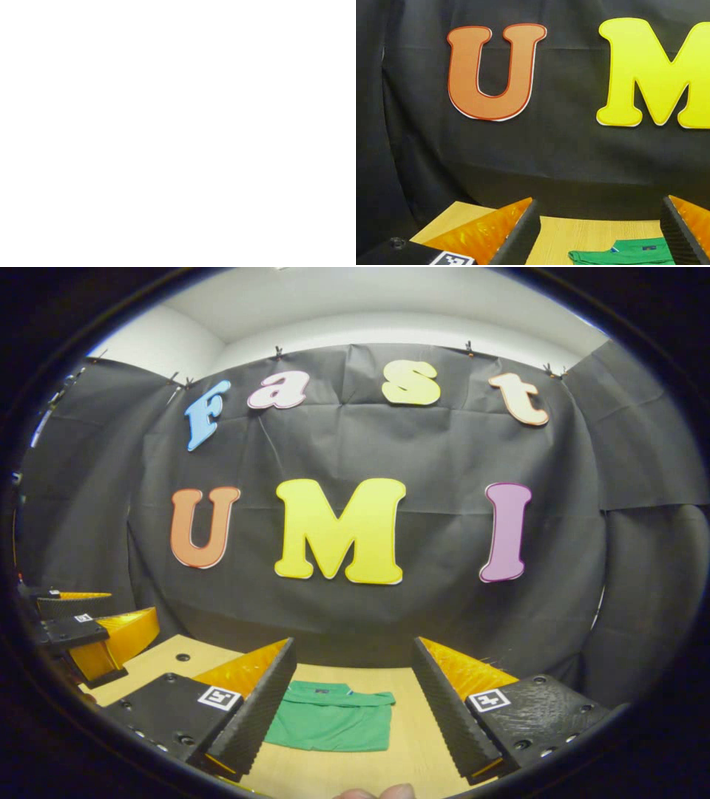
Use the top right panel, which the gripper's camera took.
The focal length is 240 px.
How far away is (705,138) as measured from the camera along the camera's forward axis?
43.1 cm

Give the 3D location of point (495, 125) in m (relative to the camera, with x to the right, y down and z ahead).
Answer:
(-0.094, -0.016, 0.588)

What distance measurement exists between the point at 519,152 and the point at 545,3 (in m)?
0.411

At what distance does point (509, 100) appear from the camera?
1.822ft

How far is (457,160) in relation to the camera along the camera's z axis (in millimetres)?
677

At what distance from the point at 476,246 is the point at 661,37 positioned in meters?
0.504

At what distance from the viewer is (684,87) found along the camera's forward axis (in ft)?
1.343

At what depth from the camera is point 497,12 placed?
0.503 metres

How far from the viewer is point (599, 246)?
0.504m

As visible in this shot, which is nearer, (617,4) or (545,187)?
(617,4)

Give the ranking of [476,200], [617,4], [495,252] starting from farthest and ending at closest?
[476,200] > [617,4] > [495,252]

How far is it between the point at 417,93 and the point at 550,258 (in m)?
0.610

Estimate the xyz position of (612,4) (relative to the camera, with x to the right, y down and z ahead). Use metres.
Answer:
(0.154, -0.312, 0.407)

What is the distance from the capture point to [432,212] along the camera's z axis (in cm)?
82.7

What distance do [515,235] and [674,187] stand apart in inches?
21.16

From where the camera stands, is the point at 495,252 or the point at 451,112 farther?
the point at 451,112

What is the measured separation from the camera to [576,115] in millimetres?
512

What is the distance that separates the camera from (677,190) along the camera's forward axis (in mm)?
498

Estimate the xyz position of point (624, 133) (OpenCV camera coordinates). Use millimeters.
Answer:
(201, 5, 488)

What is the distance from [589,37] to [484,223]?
460 mm

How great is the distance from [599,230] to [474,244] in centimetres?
56.3

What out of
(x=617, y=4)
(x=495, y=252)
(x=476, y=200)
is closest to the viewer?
(x=495, y=252)

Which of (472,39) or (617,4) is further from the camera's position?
(472,39)
